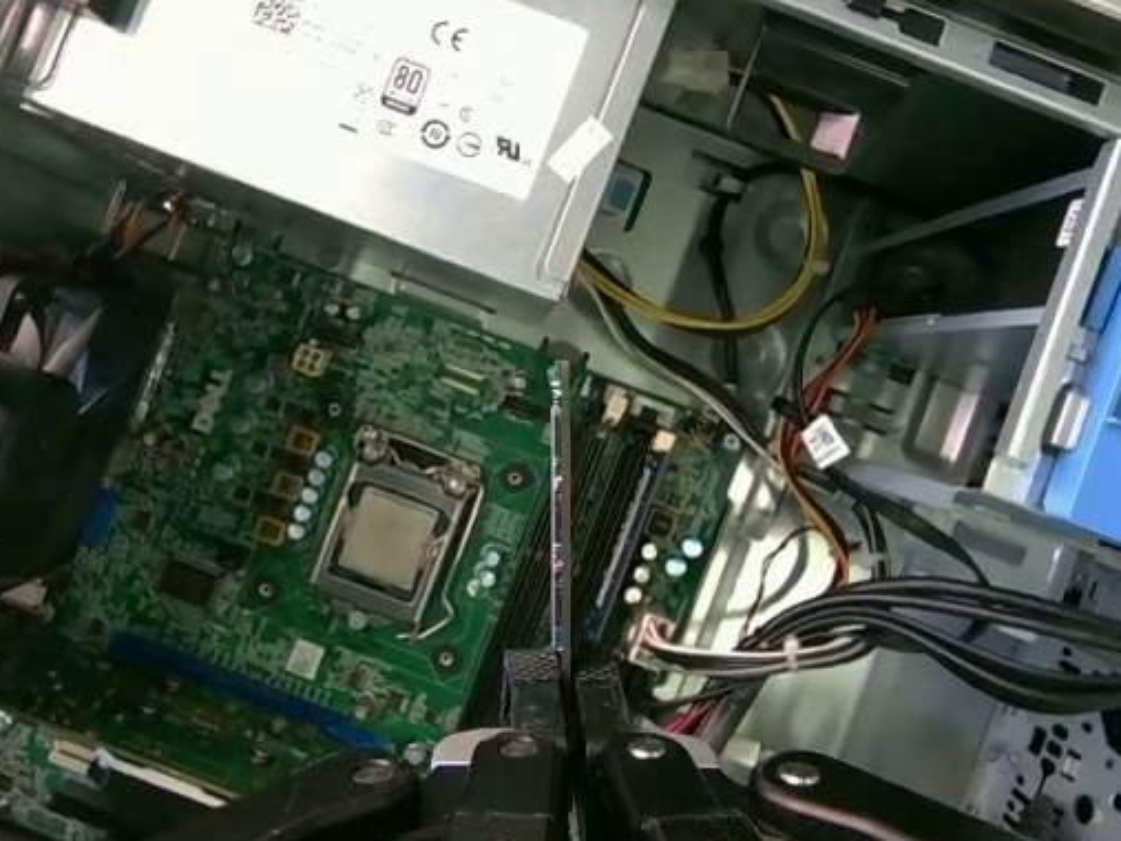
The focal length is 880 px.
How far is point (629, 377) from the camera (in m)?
0.348
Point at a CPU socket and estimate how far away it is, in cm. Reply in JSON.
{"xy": [410, 505], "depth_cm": 33.5}
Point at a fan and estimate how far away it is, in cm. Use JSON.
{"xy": [40, 377], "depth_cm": 23.8}
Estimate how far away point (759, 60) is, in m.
0.205
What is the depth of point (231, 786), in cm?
27.0
